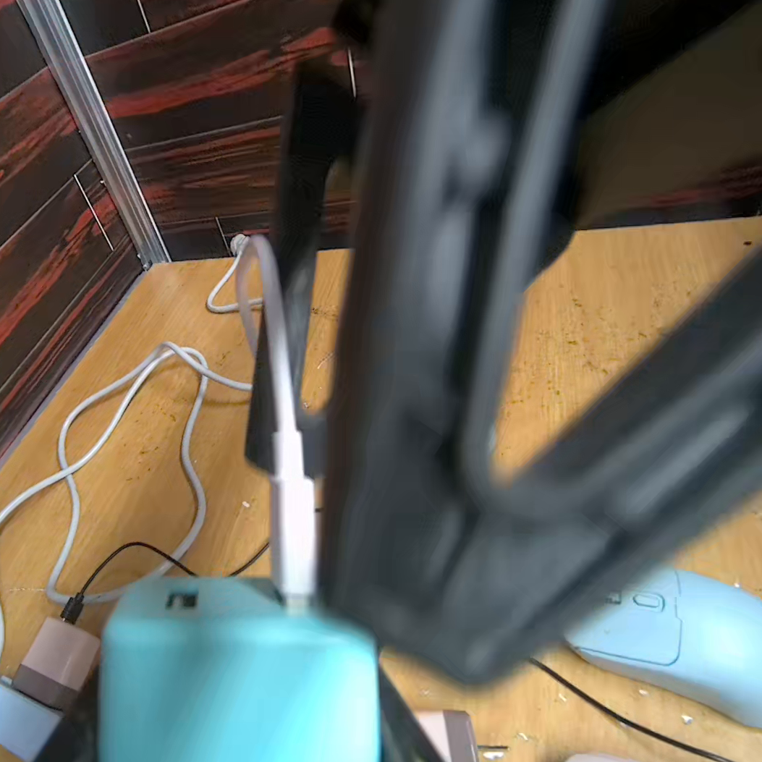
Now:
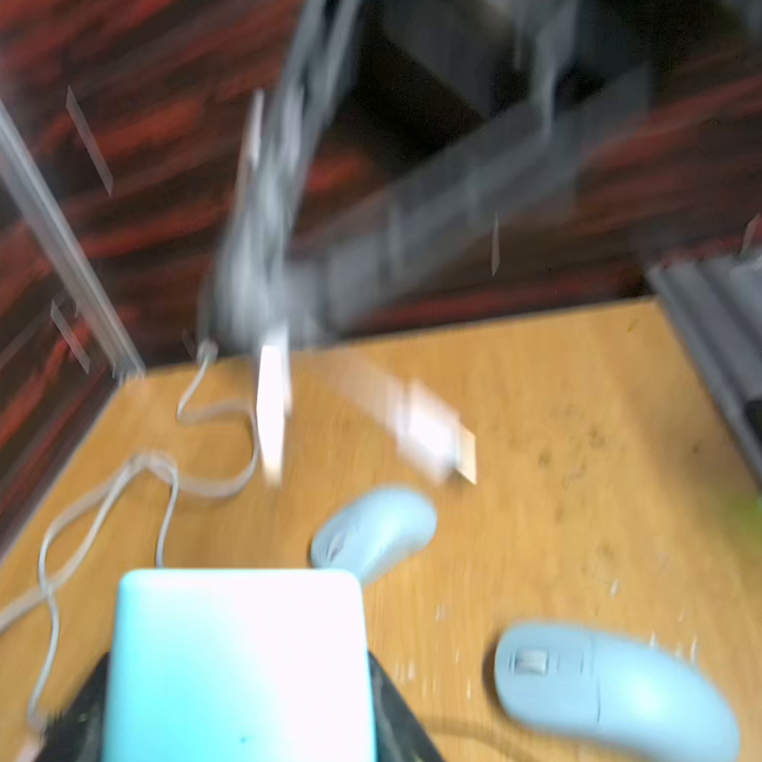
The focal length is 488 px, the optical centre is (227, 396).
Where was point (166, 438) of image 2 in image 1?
[196, 327]
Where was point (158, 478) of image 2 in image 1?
[186, 368]
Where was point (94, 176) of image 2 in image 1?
[132, 13]
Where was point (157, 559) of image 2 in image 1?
[184, 451]
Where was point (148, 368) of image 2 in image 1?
[177, 253]
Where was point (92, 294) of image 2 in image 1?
[120, 162]
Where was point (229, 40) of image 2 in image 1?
out of view
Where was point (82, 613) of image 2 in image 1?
[104, 497]
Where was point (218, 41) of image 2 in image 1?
out of view
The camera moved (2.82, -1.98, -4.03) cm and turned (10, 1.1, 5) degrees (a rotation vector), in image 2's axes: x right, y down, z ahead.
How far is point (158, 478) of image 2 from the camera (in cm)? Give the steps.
Match in image 1: (186, 368)
Lens distortion: small
Without the rotation = (186, 368) rotated by (-10, -1.1, -5) degrees = (178, 458)
Shift in x = 178 − 158 = 20 px
Pixels from centre = 178 − 227 = -49 px
Depth = (focal length × move right − pixels from centre × move ahead) ÷ shift = (488 × 2.82 − (-49) × (-4.03)) ÷ 20 = (1376.16 − 197.47) ÷ 20 = 1178.69 ÷ 20 = 58.9 cm
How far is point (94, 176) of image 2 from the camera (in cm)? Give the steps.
Match in image 1: (132, 13)
Lens distortion: small, but non-square pixels can throw off triangulation
Depth ≈ 64.0 cm
